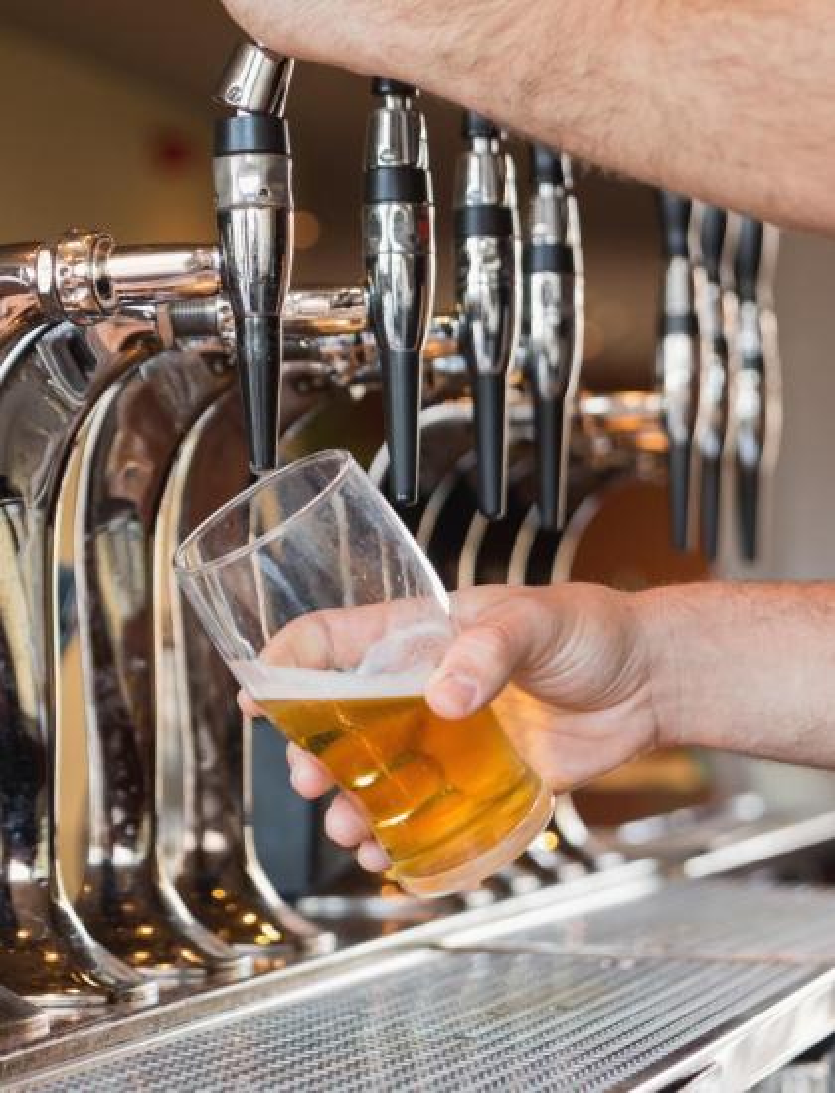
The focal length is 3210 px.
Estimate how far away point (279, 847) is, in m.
1.452
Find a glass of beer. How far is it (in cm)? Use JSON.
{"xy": [358, 666], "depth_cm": 98.6}
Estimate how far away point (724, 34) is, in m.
1.019
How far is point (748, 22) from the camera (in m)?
1.018
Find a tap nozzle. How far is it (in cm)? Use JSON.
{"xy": [255, 229], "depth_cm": 105.1}
